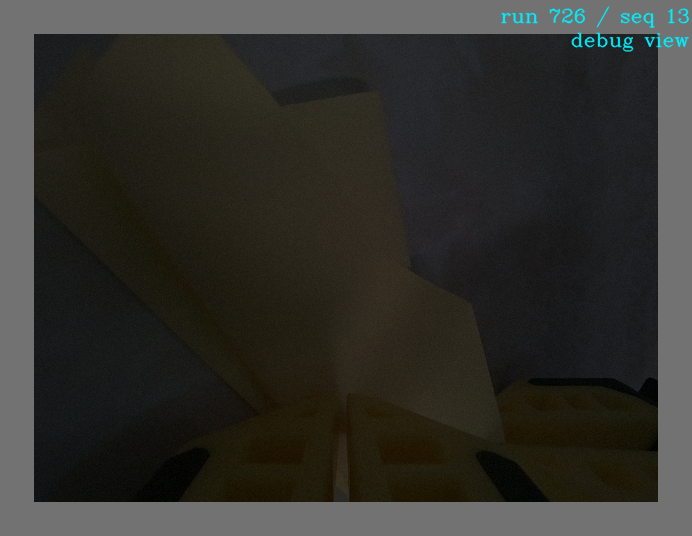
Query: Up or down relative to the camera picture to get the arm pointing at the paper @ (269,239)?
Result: up
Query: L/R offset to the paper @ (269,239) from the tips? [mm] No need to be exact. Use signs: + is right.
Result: -15
